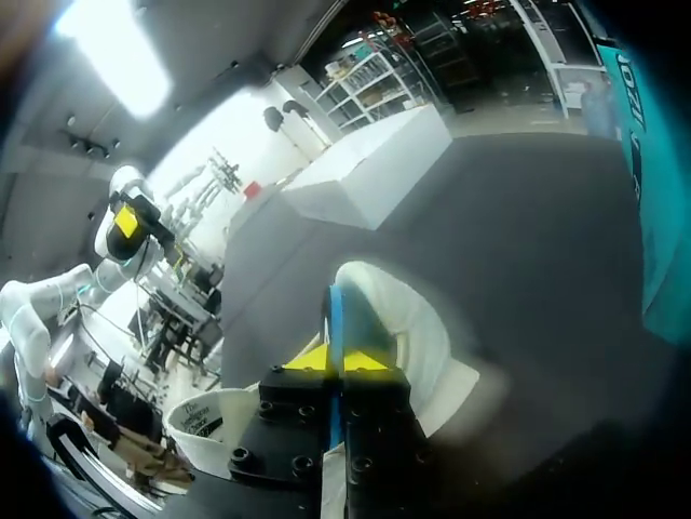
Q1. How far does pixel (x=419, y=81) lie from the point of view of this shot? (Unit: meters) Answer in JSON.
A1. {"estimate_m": 2.404}

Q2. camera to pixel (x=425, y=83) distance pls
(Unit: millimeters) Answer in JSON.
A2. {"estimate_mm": 2384}

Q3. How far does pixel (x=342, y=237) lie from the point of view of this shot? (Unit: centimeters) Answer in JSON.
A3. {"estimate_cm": 41.3}

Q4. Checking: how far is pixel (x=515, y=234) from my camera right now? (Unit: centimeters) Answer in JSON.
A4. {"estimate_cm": 18.0}

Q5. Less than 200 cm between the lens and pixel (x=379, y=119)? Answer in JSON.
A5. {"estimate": false}

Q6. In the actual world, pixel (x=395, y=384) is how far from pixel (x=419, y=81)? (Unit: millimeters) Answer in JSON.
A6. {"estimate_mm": 3729}

